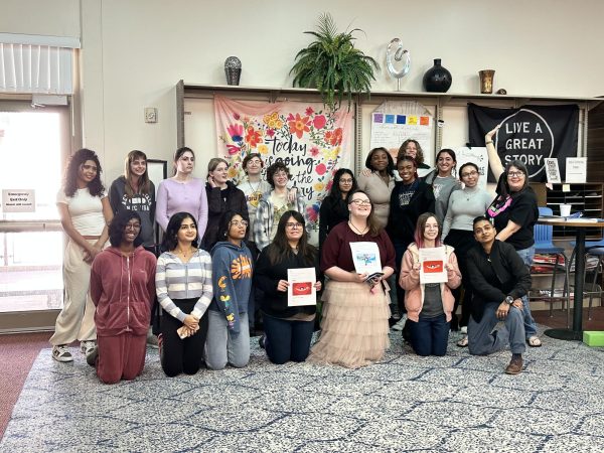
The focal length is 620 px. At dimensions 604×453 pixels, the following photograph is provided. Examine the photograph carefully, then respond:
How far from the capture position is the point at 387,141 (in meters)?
5.97

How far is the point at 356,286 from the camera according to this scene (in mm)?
4250

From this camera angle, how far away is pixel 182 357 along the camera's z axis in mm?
3928

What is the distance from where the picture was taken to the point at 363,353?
165 inches

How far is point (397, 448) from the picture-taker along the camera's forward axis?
279 cm

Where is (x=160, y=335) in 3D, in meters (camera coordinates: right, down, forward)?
(-0.90, 0.69, 3.93)

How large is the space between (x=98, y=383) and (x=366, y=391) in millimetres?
1631

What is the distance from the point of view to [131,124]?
17.6 ft

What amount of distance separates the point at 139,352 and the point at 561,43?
5.28 metres

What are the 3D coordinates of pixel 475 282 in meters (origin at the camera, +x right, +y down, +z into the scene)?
(1.21, 0.39, 4.33)

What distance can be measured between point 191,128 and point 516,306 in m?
3.12

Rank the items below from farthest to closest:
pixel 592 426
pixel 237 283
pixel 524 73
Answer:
pixel 524 73 > pixel 237 283 > pixel 592 426

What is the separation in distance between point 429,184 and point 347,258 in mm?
1200

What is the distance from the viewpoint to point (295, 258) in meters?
4.27

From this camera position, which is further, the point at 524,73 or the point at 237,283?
the point at 524,73

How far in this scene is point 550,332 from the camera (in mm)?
5051

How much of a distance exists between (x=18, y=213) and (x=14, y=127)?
2.42ft

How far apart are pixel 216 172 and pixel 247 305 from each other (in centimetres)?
123

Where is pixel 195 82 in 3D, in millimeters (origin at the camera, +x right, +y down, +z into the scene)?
(-946, -1287, 5523)

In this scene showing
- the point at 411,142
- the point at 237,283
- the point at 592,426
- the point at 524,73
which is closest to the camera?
the point at 592,426

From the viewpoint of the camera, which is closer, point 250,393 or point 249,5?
point 250,393

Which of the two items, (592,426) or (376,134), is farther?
(376,134)

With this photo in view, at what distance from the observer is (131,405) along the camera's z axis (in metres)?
3.36
